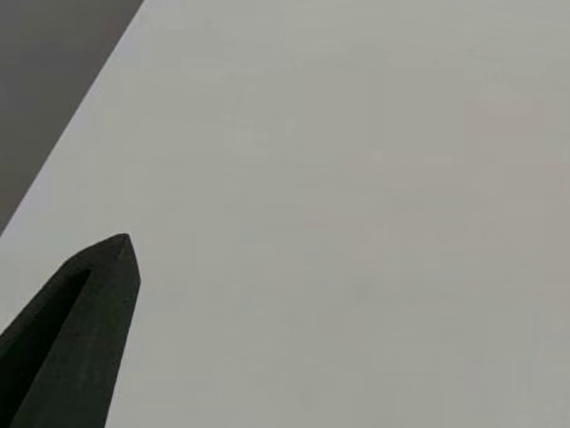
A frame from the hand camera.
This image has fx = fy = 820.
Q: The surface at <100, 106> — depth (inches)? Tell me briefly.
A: The surface at <100, 106> sits 21.1 inches from the camera.
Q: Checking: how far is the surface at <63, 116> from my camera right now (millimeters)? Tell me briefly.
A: The camera is separated from the surface at <63, 116> by 899 millimeters.
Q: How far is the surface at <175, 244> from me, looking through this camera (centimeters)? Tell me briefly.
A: The surface at <175, 244> lies at roughly 43.1 centimeters from the camera.
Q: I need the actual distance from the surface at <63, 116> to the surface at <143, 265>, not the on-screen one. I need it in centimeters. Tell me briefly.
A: The distance of the surface at <63, 116> from the surface at <143, 265> is about 52.0 centimeters.
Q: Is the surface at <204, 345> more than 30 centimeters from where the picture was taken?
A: Yes.
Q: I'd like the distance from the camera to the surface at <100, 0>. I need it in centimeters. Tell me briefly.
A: The estimated depth of the surface at <100, 0> from the camera is 81.0 centimeters.
